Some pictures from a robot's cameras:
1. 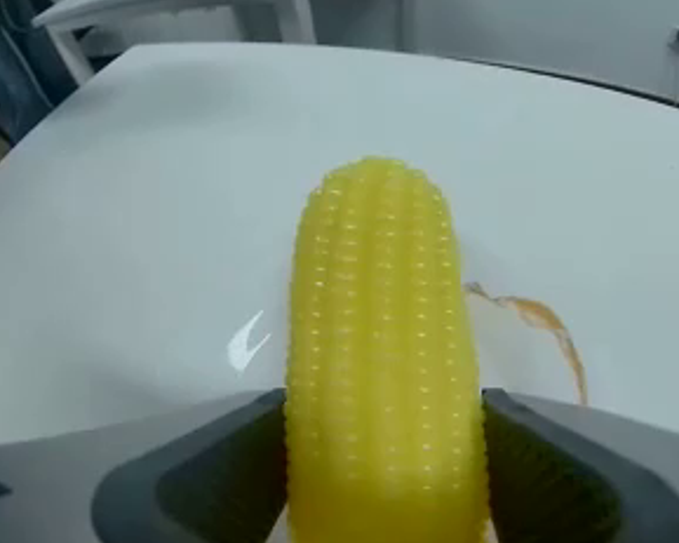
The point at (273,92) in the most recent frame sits 25.7 cm from the camera.
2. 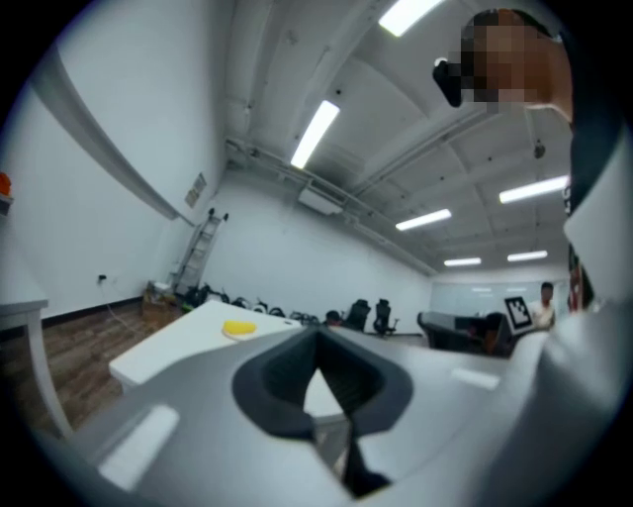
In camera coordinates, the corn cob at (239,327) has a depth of 54.8 cm.
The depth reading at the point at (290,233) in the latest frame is 350.2 cm.
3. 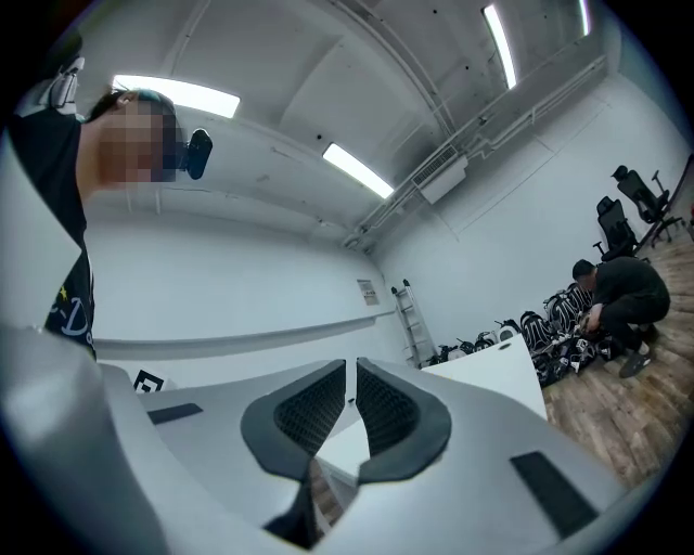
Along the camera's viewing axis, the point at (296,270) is 236.3 cm out.
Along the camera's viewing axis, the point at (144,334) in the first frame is 17.6 cm out.
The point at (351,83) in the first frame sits 24.8 cm from the camera.
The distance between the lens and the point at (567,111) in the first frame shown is 20.1 cm.
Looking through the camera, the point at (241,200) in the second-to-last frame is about 306.2 cm away.
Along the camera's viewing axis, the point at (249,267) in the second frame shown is 301.1 cm out.
